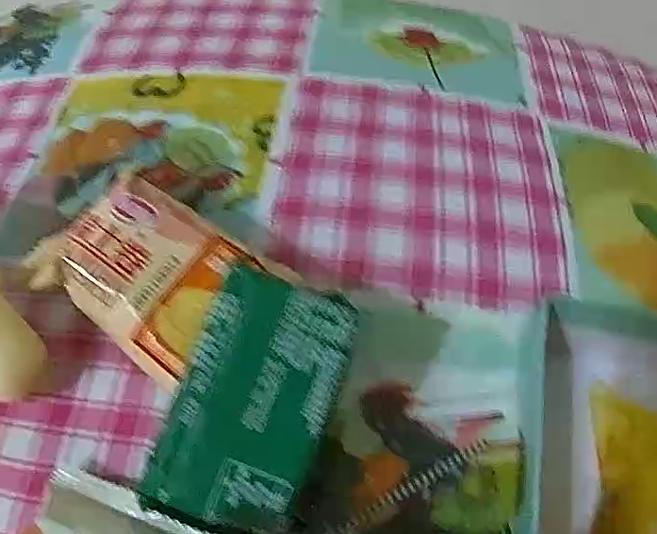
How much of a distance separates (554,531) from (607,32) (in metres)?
0.316

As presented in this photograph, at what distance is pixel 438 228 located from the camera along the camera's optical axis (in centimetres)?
23.5

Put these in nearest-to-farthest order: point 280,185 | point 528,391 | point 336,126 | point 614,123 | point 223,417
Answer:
1. point 223,417
2. point 528,391
3. point 280,185
4. point 336,126
5. point 614,123

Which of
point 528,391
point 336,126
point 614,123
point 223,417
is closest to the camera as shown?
point 223,417

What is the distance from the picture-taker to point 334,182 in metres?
0.247

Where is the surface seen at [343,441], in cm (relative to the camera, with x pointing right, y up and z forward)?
(0.5, -5.6, 18.3)

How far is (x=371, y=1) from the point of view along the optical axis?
1.102 ft

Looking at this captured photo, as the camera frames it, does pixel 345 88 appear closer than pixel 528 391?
No

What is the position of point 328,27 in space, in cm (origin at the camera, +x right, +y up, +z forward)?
(0.2, 13.9, 31.4)

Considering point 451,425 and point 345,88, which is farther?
point 345,88

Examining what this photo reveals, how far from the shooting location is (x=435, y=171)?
25.3 cm

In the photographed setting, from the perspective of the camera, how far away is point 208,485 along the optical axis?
0.474 ft

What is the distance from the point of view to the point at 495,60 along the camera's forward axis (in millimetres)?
309

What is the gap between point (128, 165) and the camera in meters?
0.250

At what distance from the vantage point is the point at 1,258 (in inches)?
8.76

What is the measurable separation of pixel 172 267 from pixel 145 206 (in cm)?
2.6

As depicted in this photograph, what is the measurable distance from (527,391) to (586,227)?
0.329 ft

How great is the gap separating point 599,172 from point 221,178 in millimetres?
179

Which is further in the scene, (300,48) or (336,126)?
(300,48)

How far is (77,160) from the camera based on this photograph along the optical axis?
0.831ft

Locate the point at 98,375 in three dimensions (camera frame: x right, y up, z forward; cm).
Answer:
(-8.2, -3.7, 19.3)

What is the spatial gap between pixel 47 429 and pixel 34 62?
23.0 cm

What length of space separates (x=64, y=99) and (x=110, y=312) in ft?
0.530
